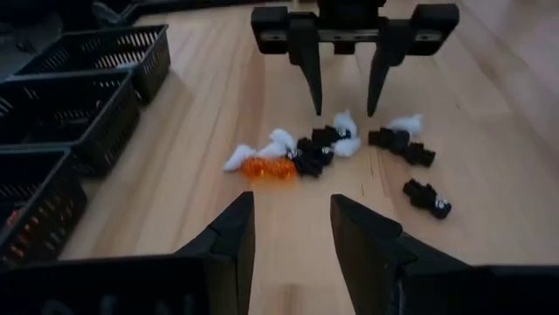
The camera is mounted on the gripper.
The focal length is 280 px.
Along the approach axis only, how far from the fingertips to the dark bin @ (x=44, y=200)?
Answer:
The along-axis distance from the fingertips to the dark bin @ (x=44, y=200) works out to 0.072 meters.
What three-part shift, in the hand's frame, reaches the black basket @ (x=131, y=47)?
Answer:
In gripper coordinates, the offset from the fingertips to the black basket @ (x=131, y=47) is 0.214 meters left, 0.069 meters up and 0.310 meters forward.
Tell me whether the dark bin @ (x=44, y=200) is left or right of the end effector.
Answer:
To bring the tool in line with the dark bin @ (x=44, y=200), nudge it left.
